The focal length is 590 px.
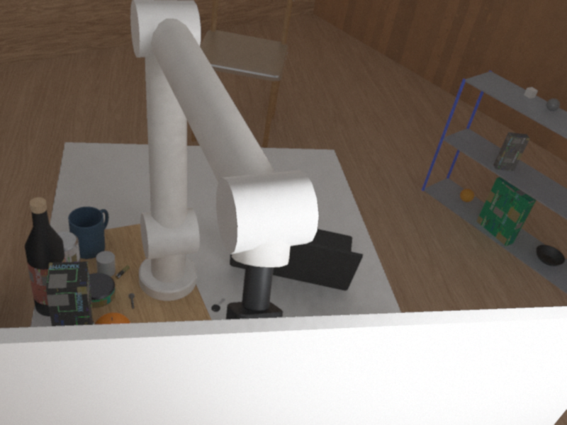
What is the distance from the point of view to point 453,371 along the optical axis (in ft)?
2.60

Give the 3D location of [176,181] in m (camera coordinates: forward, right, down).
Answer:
(1.265, -0.228, -0.066)

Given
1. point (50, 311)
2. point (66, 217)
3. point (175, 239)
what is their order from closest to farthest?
point (50, 311)
point (175, 239)
point (66, 217)

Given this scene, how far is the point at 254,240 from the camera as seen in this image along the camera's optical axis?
789 millimetres

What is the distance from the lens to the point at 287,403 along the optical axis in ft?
2.54

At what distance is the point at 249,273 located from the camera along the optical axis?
83.5 cm

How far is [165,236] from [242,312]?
0.52m

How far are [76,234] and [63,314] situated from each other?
0.956 ft

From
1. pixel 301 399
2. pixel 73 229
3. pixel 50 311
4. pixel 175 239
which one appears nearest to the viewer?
pixel 301 399

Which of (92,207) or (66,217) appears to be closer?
(92,207)

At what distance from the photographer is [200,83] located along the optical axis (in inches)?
38.12

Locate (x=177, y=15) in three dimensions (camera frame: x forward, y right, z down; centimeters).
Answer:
(110.6, -19.8, -36.8)

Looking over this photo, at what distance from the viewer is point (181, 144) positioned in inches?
48.66

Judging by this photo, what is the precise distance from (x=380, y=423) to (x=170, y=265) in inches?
26.87

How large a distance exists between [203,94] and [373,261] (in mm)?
838

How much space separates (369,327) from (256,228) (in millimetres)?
198

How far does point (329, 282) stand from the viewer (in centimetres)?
149.8

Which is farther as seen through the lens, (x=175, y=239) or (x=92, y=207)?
(x=92, y=207)

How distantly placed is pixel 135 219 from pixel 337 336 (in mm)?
1035

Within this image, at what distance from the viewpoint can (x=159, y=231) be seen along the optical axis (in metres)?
1.30

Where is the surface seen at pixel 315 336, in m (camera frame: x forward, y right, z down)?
(0.689, 0.038, 0.144)

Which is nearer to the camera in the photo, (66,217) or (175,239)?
(175,239)

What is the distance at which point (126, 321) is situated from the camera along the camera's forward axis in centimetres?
126.5
